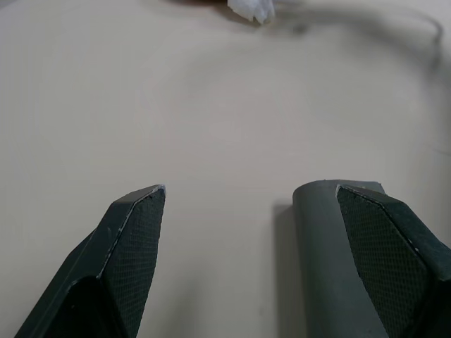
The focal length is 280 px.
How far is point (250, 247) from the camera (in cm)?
17.5
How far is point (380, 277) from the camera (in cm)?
7.4
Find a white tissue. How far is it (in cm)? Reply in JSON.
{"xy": [261, 10], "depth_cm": 33.7}
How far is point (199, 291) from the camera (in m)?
0.149
